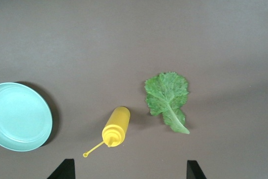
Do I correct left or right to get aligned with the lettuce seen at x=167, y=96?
right

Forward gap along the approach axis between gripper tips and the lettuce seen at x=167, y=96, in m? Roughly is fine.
0.33

